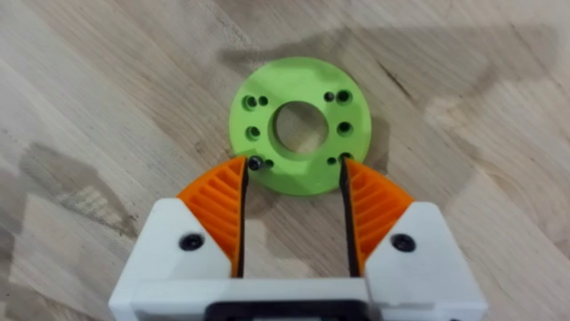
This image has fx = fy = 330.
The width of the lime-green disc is 9.2 centimeters.
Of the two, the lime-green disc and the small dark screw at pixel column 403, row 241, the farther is the lime-green disc.
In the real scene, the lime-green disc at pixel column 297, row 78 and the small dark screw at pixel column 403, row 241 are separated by 11.7 centimeters, point to point.
